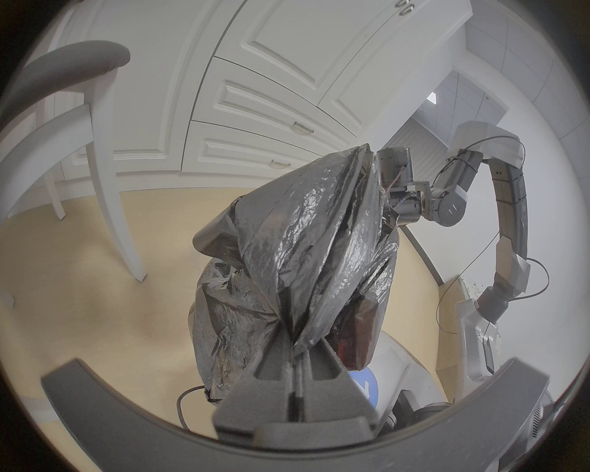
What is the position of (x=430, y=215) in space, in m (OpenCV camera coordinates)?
(0.217, -0.033, 0.206)

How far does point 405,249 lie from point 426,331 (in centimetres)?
92.5

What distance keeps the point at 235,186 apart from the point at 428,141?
21.224 ft

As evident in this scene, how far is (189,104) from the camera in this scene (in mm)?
295

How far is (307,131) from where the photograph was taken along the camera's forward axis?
22.41 inches

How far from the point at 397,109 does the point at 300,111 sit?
6.303 ft

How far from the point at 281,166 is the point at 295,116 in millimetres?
240

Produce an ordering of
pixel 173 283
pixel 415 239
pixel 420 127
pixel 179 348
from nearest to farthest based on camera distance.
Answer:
pixel 179 348 → pixel 173 283 → pixel 415 239 → pixel 420 127

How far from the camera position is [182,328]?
0.949 ft

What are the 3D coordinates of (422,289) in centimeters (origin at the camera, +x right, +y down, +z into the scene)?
(123.7, 51.3, 124.8)

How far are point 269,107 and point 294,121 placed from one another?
0.124 m

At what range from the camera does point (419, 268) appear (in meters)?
1.544

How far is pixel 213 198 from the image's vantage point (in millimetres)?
569

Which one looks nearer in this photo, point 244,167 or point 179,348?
point 179,348

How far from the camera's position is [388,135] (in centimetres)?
179.2

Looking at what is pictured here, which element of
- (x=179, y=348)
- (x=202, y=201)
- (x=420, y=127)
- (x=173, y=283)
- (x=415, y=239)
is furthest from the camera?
(x=420, y=127)

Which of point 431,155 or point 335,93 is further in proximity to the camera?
point 431,155

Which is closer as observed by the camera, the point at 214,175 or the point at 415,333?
the point at 214,175

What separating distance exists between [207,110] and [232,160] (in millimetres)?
214

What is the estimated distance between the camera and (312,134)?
2.008ft

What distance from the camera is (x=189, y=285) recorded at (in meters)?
0.356

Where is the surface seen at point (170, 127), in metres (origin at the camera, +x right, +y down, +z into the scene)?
(-0.342, -0.302, 0.315)

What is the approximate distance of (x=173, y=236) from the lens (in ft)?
1.318
